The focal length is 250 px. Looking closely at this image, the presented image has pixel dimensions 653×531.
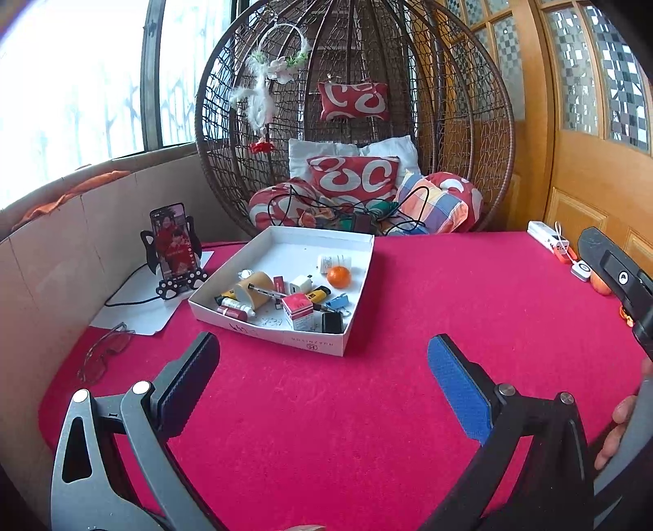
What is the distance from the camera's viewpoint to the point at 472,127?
2.311 ft

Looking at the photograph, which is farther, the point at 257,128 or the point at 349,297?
the point at 257,128

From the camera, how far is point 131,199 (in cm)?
47.4

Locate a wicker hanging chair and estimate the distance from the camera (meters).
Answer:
(355, 122), 1.052 meters

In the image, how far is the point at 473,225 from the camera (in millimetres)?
600

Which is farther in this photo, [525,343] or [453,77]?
[453,77]

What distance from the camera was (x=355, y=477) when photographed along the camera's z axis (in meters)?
0.172

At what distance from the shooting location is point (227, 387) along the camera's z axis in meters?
0.265

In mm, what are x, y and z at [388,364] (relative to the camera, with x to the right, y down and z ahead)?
(82, 121, 291)

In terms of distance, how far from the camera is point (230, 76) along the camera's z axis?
614mm

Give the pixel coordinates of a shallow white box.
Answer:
(359, 286)

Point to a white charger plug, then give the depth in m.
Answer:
(300, 283), 0.402 m

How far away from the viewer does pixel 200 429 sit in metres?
0.210

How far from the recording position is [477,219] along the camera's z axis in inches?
23.46

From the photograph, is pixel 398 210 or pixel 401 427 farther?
pixel 398 210

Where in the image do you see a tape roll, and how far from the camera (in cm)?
(260, 280), 38.3 cm

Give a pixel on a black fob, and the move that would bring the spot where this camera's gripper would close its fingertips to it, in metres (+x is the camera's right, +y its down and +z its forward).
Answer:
(332, 322), offset (0.012, 0.039, 0.202)

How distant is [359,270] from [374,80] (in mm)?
945

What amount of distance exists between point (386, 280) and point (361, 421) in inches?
10.70

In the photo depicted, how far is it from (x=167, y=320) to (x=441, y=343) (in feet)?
1.354

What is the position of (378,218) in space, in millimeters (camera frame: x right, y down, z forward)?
(175, -154, 776)

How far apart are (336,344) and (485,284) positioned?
1.060 ft

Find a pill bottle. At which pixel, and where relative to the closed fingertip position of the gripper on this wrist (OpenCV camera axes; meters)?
[334,261], offset (0.020, -0.045, 0.321)
